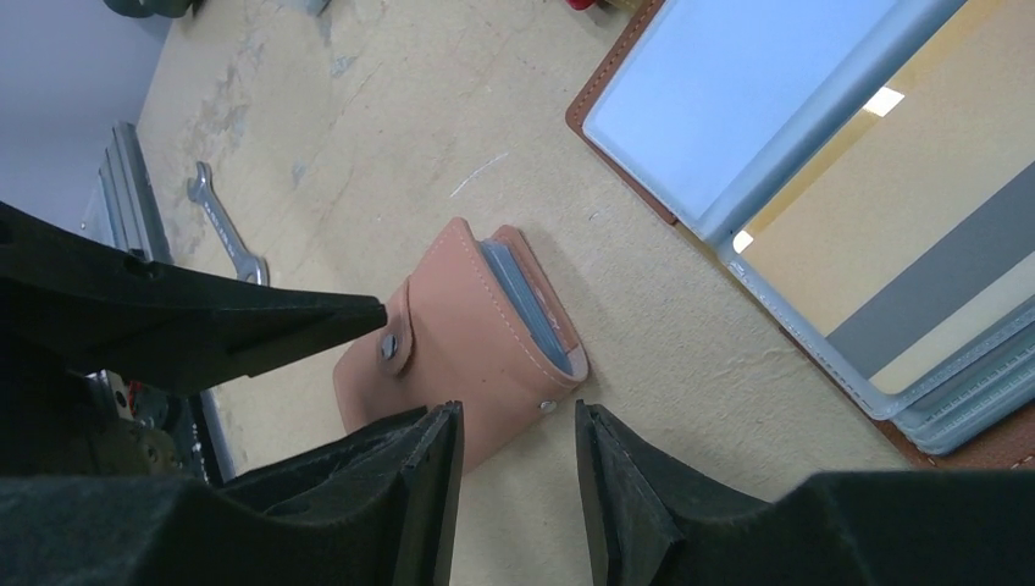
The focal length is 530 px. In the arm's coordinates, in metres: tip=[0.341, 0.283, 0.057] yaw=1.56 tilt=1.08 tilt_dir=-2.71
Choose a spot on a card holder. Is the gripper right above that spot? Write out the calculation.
Card holder: pixel (458, 350)
Spot straight below the gripper: (579, 389)
Error right in the picture: about -0.041 m
Error up in the picture: about 0.013 m
Picture right, in the arm's axes = (cos(yaw), sin(yaw)) = (cos(1.56), sin(1.56)) = (0.011, 1.000)
Picture up, in the arm's axes = (-sin(yaw), cos(yaw)) = (-1.000, 0.011)
Move = error right * picture right + error up * picture up = -0.041 * (0.011, 1.000) + 0.013 * (-1.000, 0.011) = (-0.013, -0.041) m
New position = tip + move = (0.341, 0.283) + (-0.013, -0.041) = (0.328, 0.242) m
Length of the move = sqrt((-0.013)^2 + (-0.041)^2) = 0.043 m
Lined up (within 0.02 m)? 0.043 >= 0.02, so no
